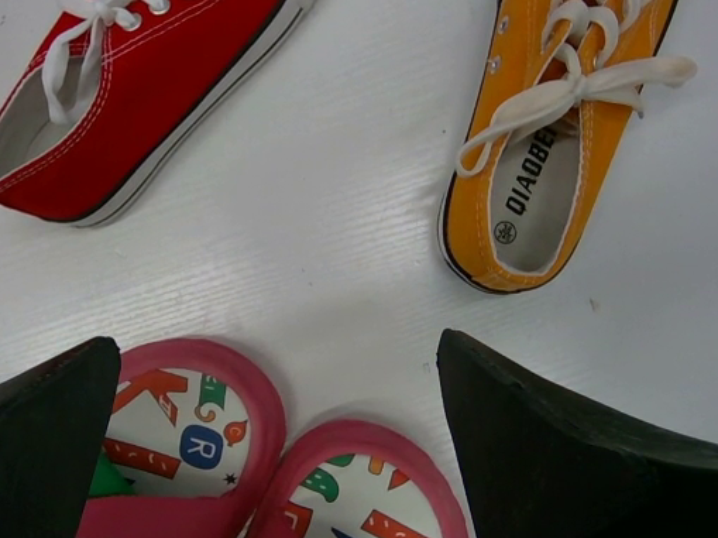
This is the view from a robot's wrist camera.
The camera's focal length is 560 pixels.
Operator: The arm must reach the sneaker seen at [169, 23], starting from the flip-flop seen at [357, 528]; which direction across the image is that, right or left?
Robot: left
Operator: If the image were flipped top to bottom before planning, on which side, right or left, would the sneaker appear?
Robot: left
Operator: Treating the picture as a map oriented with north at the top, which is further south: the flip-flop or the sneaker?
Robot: the flip-flop
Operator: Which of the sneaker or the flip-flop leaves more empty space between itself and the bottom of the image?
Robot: the sneaker
